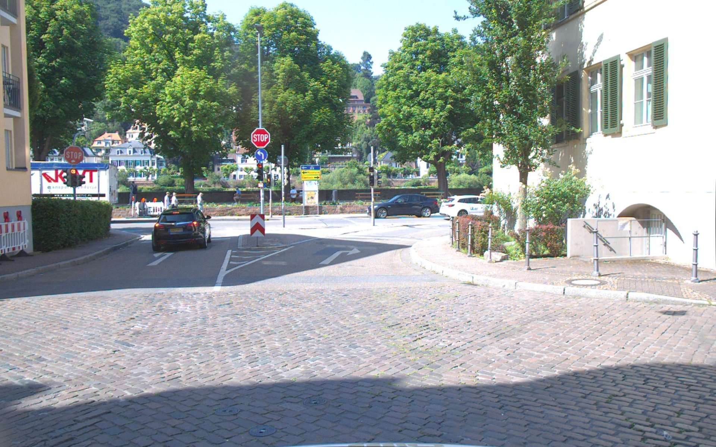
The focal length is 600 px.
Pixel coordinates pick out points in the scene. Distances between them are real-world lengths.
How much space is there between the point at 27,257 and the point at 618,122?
55.2ft

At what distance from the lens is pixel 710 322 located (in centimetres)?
777

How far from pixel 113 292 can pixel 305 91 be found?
37527 millimetres

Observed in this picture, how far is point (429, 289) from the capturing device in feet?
35.3

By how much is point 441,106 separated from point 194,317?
45.1 meters

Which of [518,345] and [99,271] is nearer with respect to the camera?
[518,345]

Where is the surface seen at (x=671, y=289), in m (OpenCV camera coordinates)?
(5.13, 1.11, 10.05)

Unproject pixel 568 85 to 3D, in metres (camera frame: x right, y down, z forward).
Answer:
(5.98, -3.75, 17.59)

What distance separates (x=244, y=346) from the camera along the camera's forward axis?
6.66 meters

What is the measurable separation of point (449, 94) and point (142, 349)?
45937 mm

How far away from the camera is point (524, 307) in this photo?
29.8 ft

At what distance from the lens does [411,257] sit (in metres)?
17.3

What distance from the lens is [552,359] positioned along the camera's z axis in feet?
19.7

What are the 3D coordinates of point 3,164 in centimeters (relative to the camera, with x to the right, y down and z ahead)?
(-1067, -156, 1781)

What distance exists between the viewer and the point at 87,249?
20.5 metres

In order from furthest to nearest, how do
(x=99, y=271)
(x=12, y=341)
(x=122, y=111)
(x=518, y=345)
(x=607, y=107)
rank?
(x=122, y=111)
(x=607, y=107)
(x=99, y=271)
(x=12, y=341)
(x=518, y=345)

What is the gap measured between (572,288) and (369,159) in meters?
22.7

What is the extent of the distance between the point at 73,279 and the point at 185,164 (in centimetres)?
3637

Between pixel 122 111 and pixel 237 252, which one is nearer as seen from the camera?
pixel 237 252

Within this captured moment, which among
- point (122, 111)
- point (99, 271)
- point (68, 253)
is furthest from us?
point (122, 111)

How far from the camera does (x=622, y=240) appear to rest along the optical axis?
1507 centimetres

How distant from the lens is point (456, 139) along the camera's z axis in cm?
5143

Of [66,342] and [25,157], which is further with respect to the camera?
[25,157]
